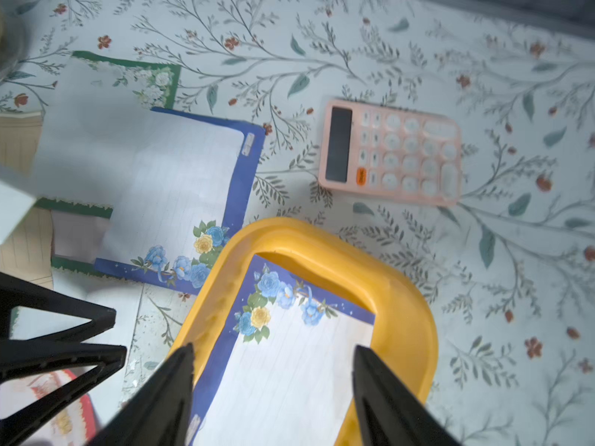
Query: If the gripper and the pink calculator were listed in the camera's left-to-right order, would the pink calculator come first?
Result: no
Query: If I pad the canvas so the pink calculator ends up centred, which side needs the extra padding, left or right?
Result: right
